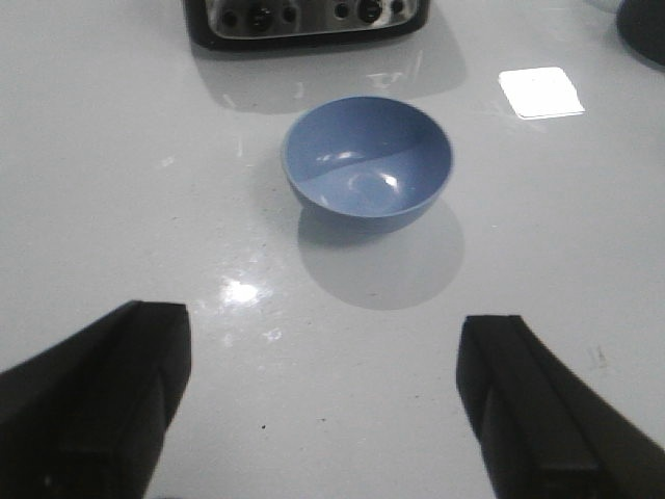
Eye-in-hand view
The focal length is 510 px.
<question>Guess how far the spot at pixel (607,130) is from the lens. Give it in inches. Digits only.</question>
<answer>19.7</answer>
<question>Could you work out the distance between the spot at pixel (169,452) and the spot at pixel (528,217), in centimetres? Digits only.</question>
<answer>32.5</answer>
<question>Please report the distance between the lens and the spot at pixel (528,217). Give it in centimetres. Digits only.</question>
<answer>43.3</answer>
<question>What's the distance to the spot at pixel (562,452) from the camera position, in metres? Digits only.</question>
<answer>0.072</answer>
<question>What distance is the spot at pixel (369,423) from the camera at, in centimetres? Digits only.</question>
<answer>32.9</answer>
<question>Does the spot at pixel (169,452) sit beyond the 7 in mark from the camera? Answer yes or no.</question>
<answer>yes</answer>
